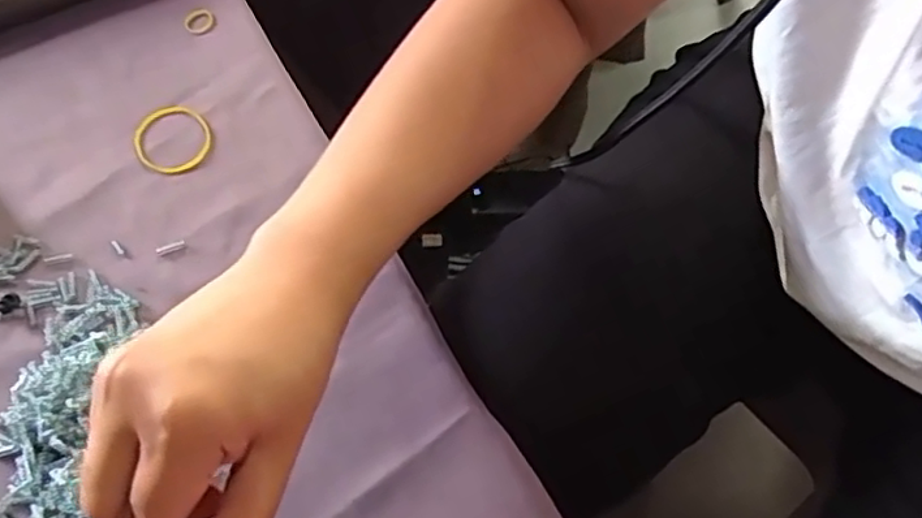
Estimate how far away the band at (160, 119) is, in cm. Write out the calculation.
Edge pixels: (132, 140), (216, 140)
True size ≈ 5.0 cm
Apparent size = 216 − 132 = 84 px
Focal length ≈ 740 px
Distance from the camera = focal length × true size ÷ apparent size = 740 × 5.0 ÷ 84 = 44.0 cm
